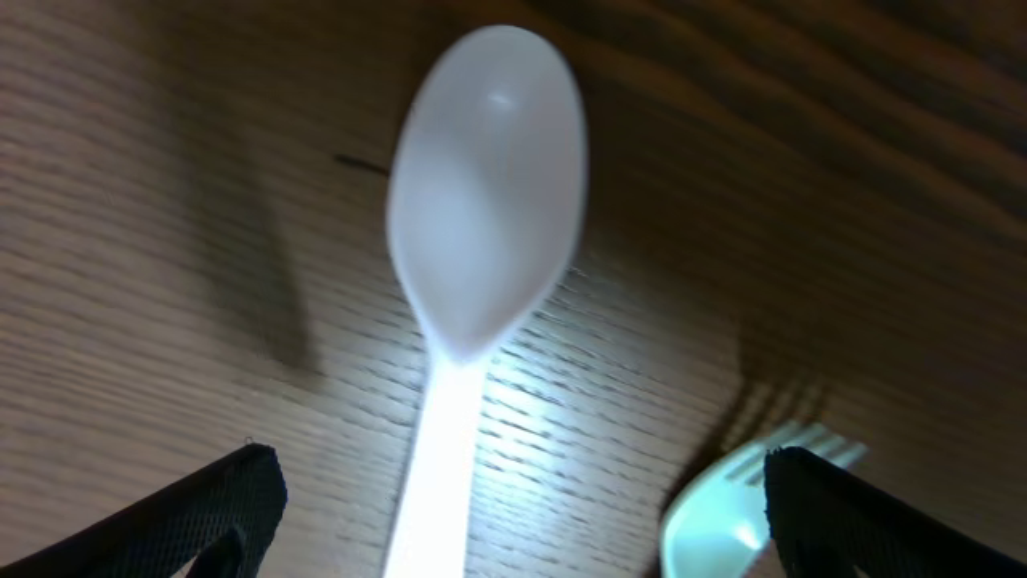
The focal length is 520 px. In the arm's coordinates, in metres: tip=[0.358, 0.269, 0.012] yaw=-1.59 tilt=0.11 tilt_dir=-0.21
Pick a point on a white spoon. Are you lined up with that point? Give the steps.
White spoon: at (487, 187)
Spot straight below the gripper: (511, 409)
Offset right in the image ≈ -0.004 m
Offset up in the image ≈ 0.049 m
Image right, in the arm's axes = (cos(yaw), sin(yaw)) = (cos(-1.59), sin(-1.59)) = (-0.019, -1.000)
Image up, in the arm's axes = (-sin(yaw), cos(yaw)) = (1.000, -0.019)
Move = offset right × image right + offset up × image up = -0.004 × (-0.019, -1.000) + 0.049 × (1.000, -0.019) = (0.049, 0.003) m
Target = tip + move = (0.358, 0.269) + (0.049, 0.003) = (0.407, 0.272) m
Length of the move = √(0.049² + 0.003²) = 0.049 m
Lined up (within 0.02 m)? 0.049 ≥ 0.02, so no
